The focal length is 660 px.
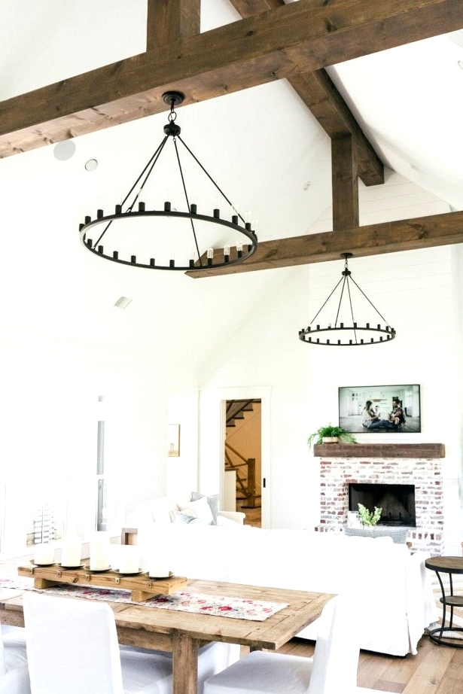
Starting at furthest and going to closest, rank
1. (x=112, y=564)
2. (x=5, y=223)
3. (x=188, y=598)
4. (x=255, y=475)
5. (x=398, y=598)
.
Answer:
(x=255, y=475), (x=5, y=223), (x=398, y=598), (x=112, y=564), (x=188, y=598)

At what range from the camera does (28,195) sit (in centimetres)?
584

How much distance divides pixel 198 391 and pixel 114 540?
3093 millimetres

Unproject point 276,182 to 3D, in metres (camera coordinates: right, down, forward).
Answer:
(0.57, -2.07, 8.31)

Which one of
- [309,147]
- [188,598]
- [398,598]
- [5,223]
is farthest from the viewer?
[309,147]

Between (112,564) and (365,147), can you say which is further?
(365,147)

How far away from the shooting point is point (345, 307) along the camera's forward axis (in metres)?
9.77

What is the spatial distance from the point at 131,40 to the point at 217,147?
5.71 feet

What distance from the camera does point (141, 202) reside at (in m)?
3.52

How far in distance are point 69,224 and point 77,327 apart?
5.95 feet

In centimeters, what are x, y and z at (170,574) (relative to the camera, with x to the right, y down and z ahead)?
(-27, 102, 295)

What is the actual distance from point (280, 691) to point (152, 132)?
16.0ft

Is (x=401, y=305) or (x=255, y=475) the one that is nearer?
(x=401, y=305)

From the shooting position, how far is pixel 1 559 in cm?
693

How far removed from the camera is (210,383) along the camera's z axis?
10.9m

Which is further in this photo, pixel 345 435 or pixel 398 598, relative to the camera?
pixel 345 435

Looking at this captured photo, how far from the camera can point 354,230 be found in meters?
6.72

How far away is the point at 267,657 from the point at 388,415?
6.46 meters

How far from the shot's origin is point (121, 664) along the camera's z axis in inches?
117

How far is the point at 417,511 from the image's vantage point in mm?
8742

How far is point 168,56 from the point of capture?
3.41m

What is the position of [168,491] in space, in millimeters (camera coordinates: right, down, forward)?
(-1051, 2396, 10953)

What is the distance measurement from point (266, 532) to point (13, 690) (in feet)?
8.90
